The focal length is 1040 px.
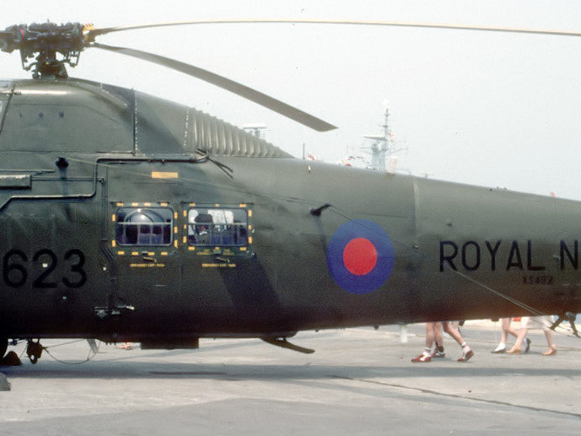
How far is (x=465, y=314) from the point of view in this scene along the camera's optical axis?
48.9 ft

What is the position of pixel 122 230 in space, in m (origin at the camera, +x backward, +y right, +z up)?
(-14.11, -2.28, -0.17)

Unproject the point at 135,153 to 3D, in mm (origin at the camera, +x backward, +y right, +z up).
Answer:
(-14327, -2148, 890)

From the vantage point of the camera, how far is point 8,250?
548 inches

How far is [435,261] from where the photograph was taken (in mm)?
14648

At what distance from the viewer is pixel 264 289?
1433 centimetres

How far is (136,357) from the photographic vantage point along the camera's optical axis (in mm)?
18726

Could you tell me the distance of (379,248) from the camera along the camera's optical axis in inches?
573

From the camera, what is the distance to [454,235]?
14.7 metres

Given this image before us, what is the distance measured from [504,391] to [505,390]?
10 centimetres

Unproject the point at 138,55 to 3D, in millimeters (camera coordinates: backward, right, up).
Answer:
(-13366, -1967, 2109)

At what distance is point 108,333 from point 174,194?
2130mm

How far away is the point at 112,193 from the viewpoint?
46.4 feet

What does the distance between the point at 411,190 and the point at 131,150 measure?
157 inches

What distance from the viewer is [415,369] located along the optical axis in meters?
16.7

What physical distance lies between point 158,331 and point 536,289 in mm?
5401

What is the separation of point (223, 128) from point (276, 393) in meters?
4.02

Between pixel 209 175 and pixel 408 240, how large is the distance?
2.93 m
